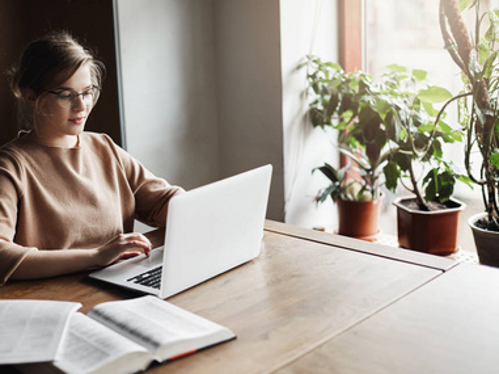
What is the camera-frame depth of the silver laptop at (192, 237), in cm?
142.8
